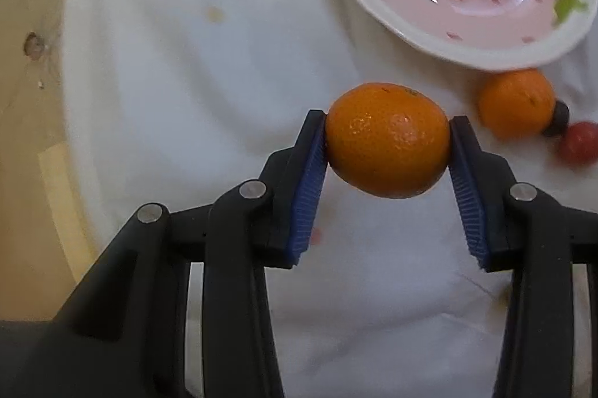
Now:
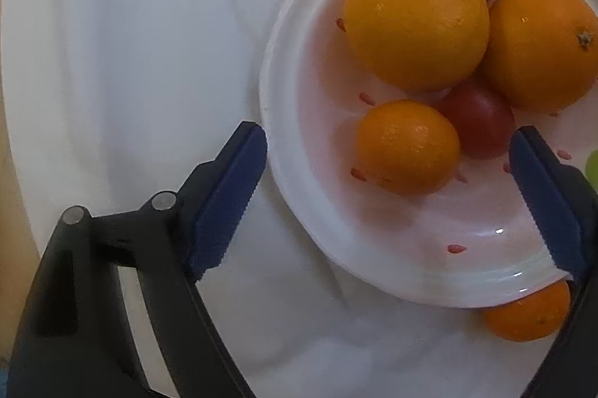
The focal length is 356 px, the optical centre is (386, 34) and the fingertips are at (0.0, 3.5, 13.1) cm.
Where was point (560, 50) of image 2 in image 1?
out of view
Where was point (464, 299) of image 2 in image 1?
[463, 60]
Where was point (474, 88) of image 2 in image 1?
out of view
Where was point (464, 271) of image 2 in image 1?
[461, 46]
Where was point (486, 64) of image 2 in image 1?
out of view
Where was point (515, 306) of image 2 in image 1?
[509, 78]
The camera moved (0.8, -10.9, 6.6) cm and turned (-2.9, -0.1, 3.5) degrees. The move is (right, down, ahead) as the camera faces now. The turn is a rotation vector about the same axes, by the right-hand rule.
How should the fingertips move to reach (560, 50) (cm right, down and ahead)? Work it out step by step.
In image 1: out of view, so can't triangulate
Depth by eye ≈ 13.5 cm
Right of the camera ≈ 7.2 cm
Down from the camera ≈ 0.7 cm
From the fingertips = (right, down, depth) − fingertips = (7.2, 0.7, 13.5) − (0.0, 3.5, 13.1) = (7.2, -2.8, 0.4) cm
Between the fingers? no
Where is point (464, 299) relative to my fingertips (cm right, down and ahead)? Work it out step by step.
In image 1: (463, 60)
Lens distortion: too large to triangulate
Depth by eye ≈ 11.6 cm
Right of the camera ≈ 3.3 cm
Down from the camera ≈ 11.2 cm
From the fingertips = (right, down, depth) − fingertips = (3.3, 11.2, 11.6) − (0.0, 3.5, 13.1) = (3.3, 7.7, -1.5) cm
Between the fingers? no
